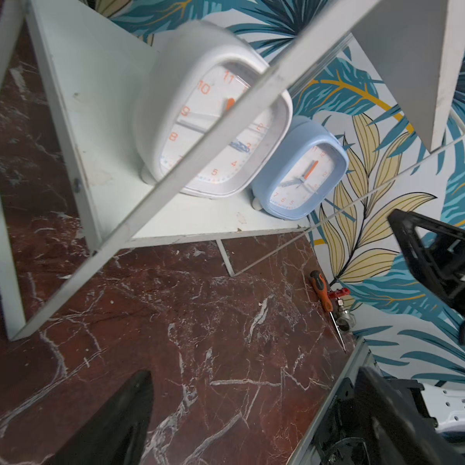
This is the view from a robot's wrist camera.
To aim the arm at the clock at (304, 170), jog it 5.0 centimeters to the right and 2.3 centimeters up.
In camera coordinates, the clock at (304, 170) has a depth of 25.5 centimeters.
